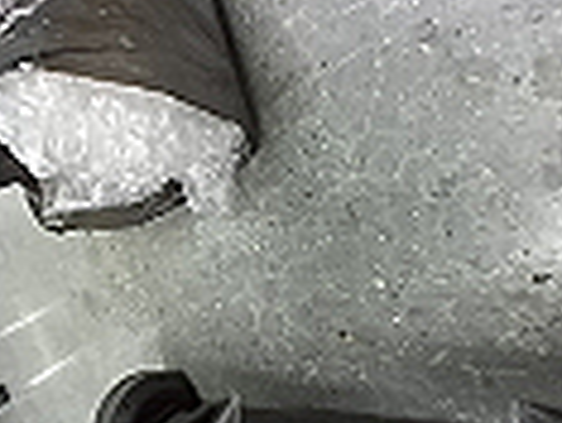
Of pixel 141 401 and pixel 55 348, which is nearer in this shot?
pixel 141 401

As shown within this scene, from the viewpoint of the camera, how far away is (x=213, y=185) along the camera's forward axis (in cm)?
42.4

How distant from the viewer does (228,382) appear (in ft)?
1.93

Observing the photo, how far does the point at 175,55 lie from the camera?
0.35m

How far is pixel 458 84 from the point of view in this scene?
300mm

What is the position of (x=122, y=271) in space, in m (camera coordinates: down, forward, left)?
(0.093, 0.686, 0.241)

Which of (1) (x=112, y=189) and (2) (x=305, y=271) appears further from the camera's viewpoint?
(2) (x=305, y=271)

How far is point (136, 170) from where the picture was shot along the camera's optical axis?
38.3 centimetres

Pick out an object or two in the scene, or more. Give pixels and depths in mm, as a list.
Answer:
- trash bag (117, 40): 334 mm

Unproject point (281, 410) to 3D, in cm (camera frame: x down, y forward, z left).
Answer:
(24.5, 53.0, -0.1)

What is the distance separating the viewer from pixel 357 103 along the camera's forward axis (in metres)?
0.35

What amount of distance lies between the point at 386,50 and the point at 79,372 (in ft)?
2.93

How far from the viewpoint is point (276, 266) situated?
0.47 meters

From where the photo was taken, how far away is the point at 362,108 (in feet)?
1.16

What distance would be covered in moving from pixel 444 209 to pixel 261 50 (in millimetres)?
218

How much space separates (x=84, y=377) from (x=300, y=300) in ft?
2.18

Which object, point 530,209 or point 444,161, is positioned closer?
point 530,209

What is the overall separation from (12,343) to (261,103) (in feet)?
3.57
